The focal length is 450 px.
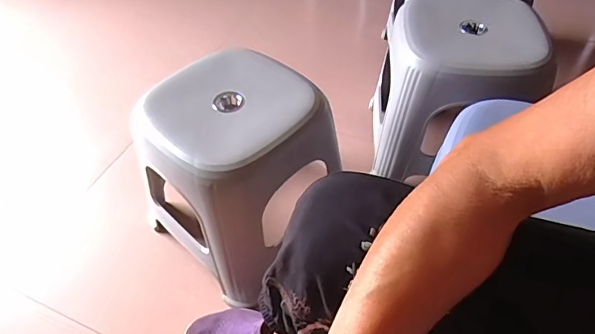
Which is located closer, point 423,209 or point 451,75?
point 423,209

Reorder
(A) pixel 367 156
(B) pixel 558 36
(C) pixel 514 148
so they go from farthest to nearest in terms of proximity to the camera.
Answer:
(B) pixel 558 36, (A) pixel 367 156, (C) pixel 514 148

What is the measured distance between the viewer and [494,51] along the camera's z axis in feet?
2.552

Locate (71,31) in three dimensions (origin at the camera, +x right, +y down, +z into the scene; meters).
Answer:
(-1.029, -0.615, 2.066)

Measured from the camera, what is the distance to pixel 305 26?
1.822m

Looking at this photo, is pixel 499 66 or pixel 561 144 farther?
pixel 499 66

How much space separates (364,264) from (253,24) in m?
1.793

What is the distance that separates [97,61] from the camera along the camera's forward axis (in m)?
2.140

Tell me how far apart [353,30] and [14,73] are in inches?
59.53

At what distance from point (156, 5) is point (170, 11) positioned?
7.2 cm

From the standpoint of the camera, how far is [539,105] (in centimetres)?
26.8

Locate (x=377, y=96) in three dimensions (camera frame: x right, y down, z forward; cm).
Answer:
(17.9, -15.7, 101.5)

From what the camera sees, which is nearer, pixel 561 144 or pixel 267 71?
pixel 561 144

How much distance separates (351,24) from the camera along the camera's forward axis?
5.497ft

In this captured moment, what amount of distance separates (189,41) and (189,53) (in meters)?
0.056

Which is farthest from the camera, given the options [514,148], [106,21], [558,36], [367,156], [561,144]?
[106,21]

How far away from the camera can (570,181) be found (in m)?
0.246

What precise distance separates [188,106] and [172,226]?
0.222 m

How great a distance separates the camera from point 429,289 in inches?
10.41

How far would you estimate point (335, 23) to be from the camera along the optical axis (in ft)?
5.638

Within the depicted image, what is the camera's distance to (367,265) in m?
0.279

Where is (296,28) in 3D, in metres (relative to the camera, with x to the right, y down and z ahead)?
(-0.005, -0.565, 1.856)

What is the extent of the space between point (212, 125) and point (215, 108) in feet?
0.097
